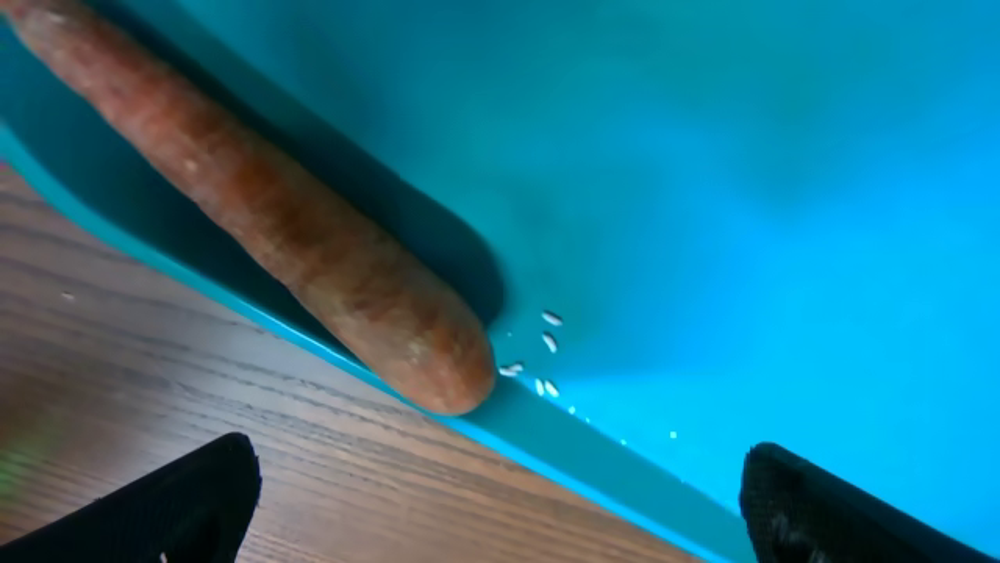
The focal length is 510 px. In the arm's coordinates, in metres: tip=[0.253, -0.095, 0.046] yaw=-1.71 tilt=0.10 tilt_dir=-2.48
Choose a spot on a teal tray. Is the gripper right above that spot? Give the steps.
Teal tray: at (750, 186)
Spot straight below the gripper: (489, 353)
Error right in the image ≈ 0.067 m
Error up in the image ≈ 0.035 m
Image right, in the arm's axes = (cos(yaw), sin(yaw)) = (cos(-1.71), sin(-1.71)) = (-0.139, -0.990)
Image up, in the arm's axes = (-sin(yaw), cos(yaw)) = (0.990, -0.139)
Move = error right × image right + error up × image up = 0.067 × (-0.139, -0.990) + 0.035 × (0.990, -0.139) = (0.025, -0.071) m
Goal = tip + move = (0.253, -0.095) + (0.025, -0.071) = (0.278, -0.166) m
Length of the move = √(0.025² + (-0.071)²) = 0.075 m
Lined up (within 0.02 m)? 0.075 ≥ 0.02, so no
